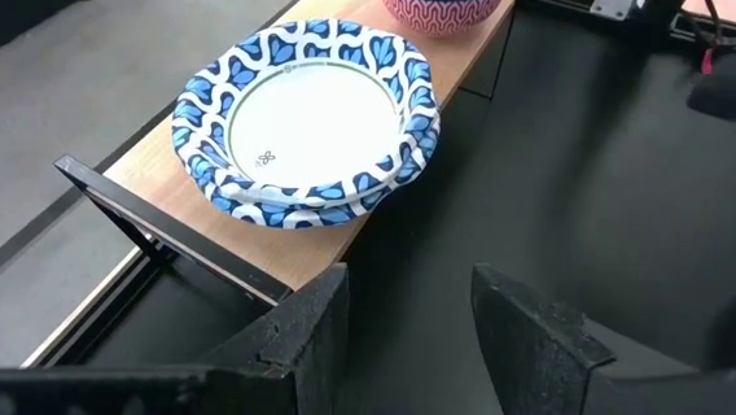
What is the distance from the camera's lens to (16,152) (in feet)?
5.593

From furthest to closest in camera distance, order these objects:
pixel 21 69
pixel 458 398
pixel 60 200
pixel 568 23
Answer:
1. pixel 21 69
2. pixel 60 200
3. pixel 568 23
4. pixel 458 398

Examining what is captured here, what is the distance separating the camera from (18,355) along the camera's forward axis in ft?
4.071

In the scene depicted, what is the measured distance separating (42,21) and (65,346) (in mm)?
2575

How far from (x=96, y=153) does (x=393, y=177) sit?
1.828 m

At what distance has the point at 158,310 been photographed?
426mm

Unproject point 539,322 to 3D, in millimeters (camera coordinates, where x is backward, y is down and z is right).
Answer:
(-71, 20, 29)

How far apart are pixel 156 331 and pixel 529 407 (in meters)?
0.425

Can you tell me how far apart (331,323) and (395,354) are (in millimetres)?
334

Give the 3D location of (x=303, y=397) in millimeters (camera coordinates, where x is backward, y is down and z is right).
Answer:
(-65, 29, -10)

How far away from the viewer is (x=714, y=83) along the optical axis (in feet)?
0.951

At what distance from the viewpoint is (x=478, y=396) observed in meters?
0.370

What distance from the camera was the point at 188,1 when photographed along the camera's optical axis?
7.479 feet

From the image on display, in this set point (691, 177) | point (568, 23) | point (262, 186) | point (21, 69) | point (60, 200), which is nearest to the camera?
point (262, 186)

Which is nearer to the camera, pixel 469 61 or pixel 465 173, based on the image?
pixel 469 61

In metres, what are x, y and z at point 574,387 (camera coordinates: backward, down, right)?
(-0.060, 0.026, 0.030)

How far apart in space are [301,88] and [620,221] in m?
0.368

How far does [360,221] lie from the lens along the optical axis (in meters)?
0.301

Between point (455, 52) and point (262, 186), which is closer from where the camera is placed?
point (262, 186)

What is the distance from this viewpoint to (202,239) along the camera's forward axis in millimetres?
257

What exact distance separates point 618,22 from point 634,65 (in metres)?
0.086

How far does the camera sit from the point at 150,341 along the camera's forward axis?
41.0cm

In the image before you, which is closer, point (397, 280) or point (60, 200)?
point (397, 280)
